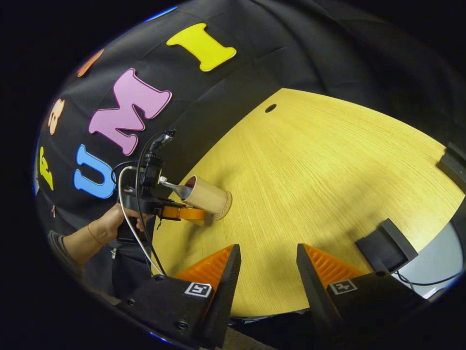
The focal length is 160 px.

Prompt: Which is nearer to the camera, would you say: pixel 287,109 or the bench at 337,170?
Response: The bench at 337,170

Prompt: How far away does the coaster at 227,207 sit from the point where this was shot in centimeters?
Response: About 39.2 centimeters

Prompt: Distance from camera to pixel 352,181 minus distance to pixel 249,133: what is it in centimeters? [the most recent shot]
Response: About -36.3 centimeters

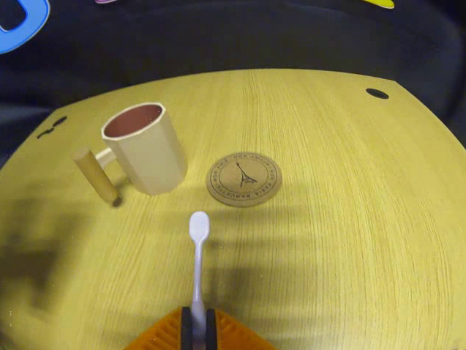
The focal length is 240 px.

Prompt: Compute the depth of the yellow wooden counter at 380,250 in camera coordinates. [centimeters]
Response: About 19.9 centimeters

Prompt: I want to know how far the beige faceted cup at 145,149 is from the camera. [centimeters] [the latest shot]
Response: About 23.9 centimeters

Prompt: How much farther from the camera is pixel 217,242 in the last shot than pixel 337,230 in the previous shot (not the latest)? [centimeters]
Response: 6.7 centimeters

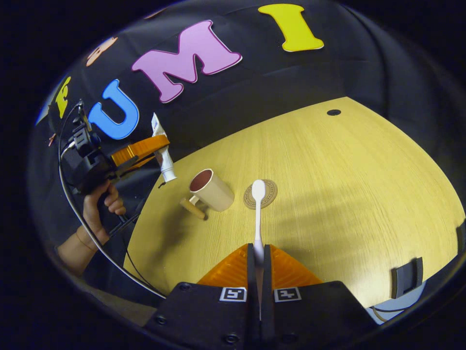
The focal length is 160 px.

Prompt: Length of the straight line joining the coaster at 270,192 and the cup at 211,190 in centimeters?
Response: About 14.2 centimeters

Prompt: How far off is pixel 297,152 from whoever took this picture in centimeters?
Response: About 41.1 centimeters

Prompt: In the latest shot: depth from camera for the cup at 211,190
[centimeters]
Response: About 36.7 centimeters

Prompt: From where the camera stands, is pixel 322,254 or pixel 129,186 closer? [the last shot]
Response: Pixel 322,254

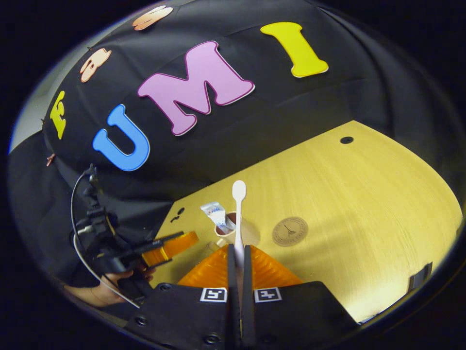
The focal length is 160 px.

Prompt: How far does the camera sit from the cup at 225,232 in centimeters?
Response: About 33.1 centimeters

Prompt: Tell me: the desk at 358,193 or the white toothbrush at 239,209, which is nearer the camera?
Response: The white toothbrush

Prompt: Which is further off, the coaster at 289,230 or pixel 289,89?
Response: Pixel 289,89

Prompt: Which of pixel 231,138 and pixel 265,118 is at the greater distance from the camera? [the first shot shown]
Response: Pixel 231,138

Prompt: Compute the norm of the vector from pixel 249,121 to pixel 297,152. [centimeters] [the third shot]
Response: About 34.3 centimeters

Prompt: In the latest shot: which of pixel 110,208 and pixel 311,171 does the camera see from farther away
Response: Pixel 110,208

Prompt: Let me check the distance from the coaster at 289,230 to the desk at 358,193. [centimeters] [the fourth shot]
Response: About 20.6 centimeters

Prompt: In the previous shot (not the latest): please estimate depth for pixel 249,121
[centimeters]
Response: About 66.6 centimeters

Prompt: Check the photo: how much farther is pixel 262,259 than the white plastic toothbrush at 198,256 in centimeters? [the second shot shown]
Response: About 5.8 centimeters

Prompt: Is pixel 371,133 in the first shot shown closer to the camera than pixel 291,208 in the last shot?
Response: Yes

